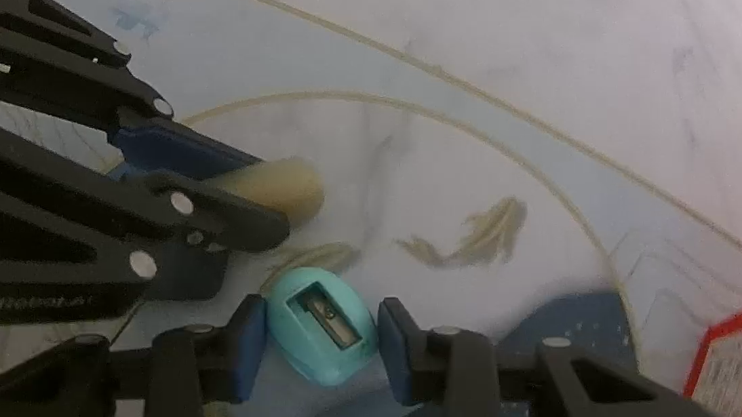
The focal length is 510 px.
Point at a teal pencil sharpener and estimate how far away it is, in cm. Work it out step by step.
Pixel: (322, 326)
Edges: (282, 276), (358, 371)
Apparent size = sqrt((358 - 282)^2 + (371 - 276)^2) = 122 px
True size: about 3.4 cm
Distance from the camera = focal length * true size / apparent size = 510 * 3.4 / 122 = 14.2 cm
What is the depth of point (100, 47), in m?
0.137
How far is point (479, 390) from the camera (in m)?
0.074
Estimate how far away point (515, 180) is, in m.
0.203
